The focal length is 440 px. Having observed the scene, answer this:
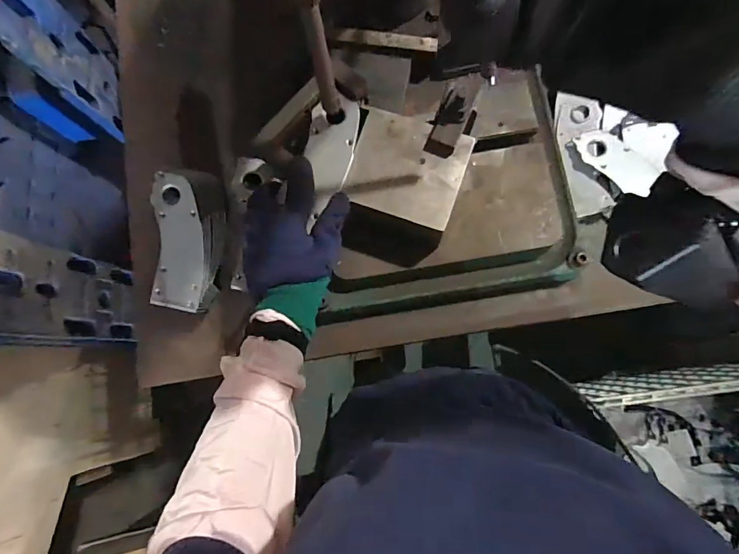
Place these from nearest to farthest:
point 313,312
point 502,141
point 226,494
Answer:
point 226,494 < point 313,312 < point 502,141

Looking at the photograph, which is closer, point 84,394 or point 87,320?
point 87,320

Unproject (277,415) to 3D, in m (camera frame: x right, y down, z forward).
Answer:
(-0.084, 0.126, 0.400)

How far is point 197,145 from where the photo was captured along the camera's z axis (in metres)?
0.698

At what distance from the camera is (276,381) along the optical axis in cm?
41.1

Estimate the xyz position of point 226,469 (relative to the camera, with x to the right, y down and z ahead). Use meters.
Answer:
(-0.115, 0.154, 0.351)

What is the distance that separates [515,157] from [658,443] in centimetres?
88.8

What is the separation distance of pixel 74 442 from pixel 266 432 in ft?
2.482

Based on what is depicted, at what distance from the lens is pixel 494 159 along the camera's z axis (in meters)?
0.569

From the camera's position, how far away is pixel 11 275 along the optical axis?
2.015ft

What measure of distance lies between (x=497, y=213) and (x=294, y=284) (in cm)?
27.1

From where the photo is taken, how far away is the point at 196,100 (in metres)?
0.700

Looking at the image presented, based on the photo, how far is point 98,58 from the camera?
2.755 ft

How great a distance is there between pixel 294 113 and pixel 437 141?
0.166 m

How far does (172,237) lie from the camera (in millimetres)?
566

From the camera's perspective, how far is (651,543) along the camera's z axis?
191mm

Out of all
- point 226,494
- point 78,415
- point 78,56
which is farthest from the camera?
point 78,415

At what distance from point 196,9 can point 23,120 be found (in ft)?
1.293

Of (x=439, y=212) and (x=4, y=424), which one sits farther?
(x=4, y=424)

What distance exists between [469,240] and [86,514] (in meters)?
1.301

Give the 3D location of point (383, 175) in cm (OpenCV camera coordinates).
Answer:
(1.6, -11.5, 49.9)

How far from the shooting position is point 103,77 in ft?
2.755

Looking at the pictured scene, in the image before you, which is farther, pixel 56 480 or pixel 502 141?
pixel 56 480
